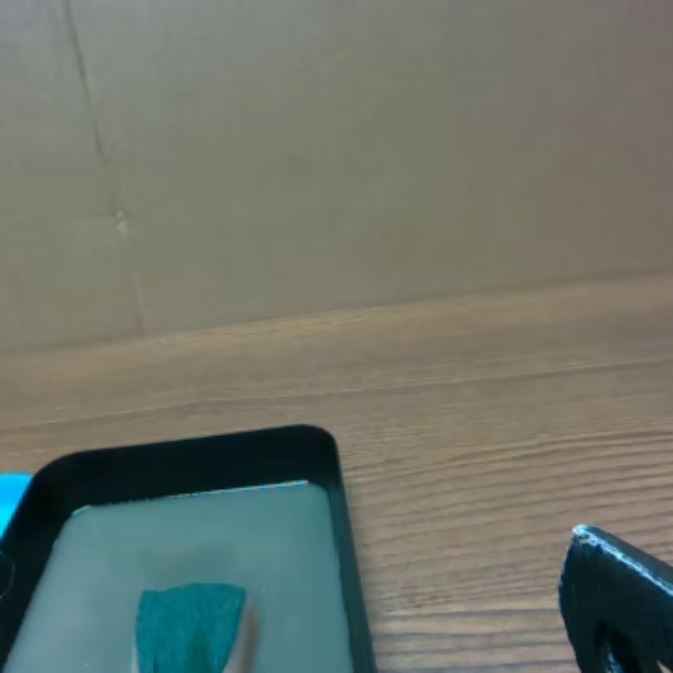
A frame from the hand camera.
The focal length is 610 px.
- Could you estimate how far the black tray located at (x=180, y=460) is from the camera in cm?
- It's roughly 38.3cm from the lens.
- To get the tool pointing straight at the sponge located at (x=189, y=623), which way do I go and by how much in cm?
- The move is 3.5cm left and 15.6cm down.
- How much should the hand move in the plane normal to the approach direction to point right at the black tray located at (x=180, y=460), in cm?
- Shift 5.7cm left and 16.0cm down.
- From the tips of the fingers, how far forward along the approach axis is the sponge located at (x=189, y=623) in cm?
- 11.8cm ahead.
